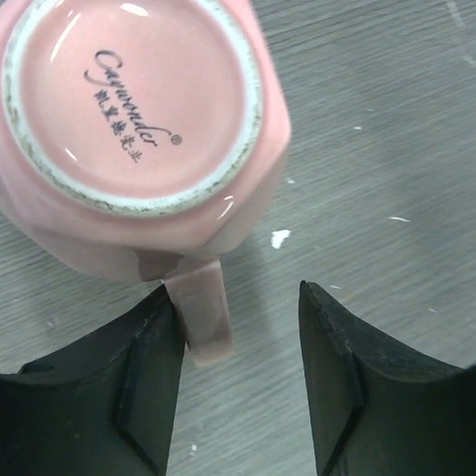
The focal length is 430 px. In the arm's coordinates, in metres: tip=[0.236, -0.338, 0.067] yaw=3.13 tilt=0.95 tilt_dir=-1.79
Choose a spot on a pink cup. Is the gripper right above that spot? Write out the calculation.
Pink cup: pixel (130, 119)
Spot straight below the gripper: (214, 285)
Error right in the image: about -0.038 m
Error up in the image: about 0.037 m
Image right, in the arm's axes = (cos(yaw), sin(yaw)) = (cos(3.13), sin(3.13)) = (-1.000, 0.012)
Image up, in the arm's axes = (-sin(yaw), cos(yaw)) = (-0.012, -1.000)
Move = error right * image right + error up * image up = -0.038 * (-1.000, 0.012) + 0.037 * (-0.012, -1.000) = (0.038, -0.037) m
New position = tip + move = (0.236, -0.338) + (0.038, -0.037) = (0.274, -0.375) m
Length of the move = sqrt(0.038^2 + (-0.037)^2) = 0.053 m
Lined up (within 0.02 m)? 0.053 >= 0.02, so no
